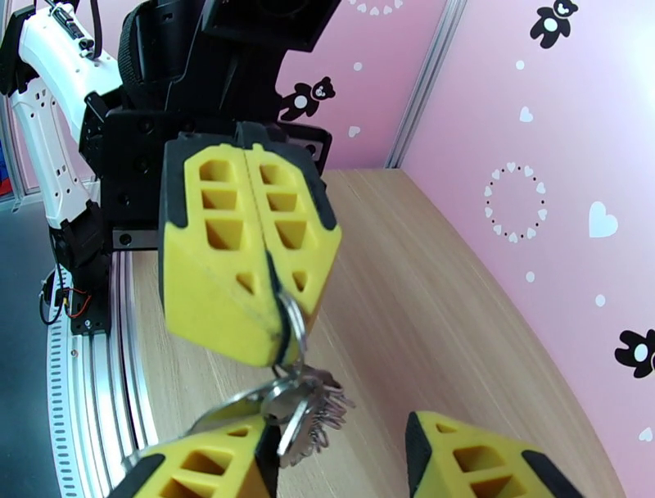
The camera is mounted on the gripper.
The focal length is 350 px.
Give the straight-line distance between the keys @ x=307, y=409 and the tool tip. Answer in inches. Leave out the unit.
0.6
